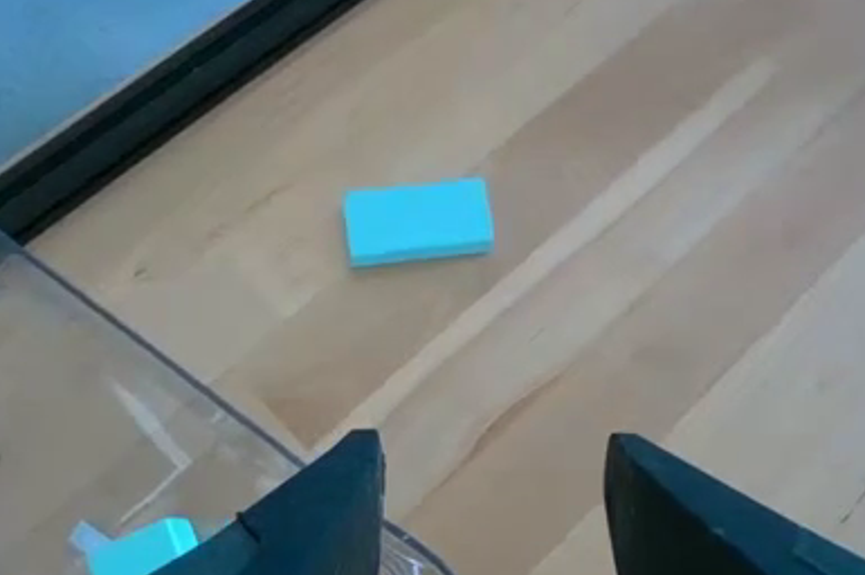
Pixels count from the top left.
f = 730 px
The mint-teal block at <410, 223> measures 0.03 m across.
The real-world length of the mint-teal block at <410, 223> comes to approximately 0.06 m.
